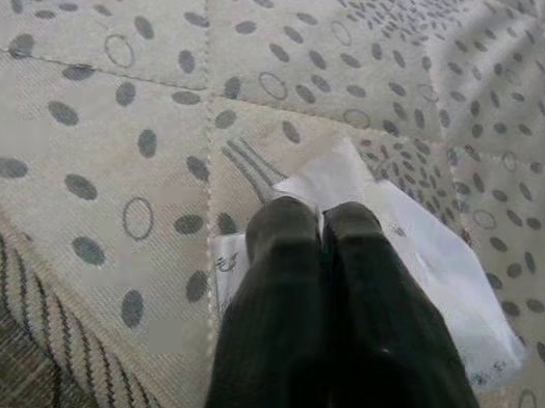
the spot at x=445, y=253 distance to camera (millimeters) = 134
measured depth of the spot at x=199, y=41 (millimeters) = 141
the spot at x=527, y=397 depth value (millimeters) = 146
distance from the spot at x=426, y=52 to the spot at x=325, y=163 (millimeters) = 91
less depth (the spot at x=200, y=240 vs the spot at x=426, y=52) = spot at x=200, y=240
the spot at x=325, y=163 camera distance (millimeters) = 140
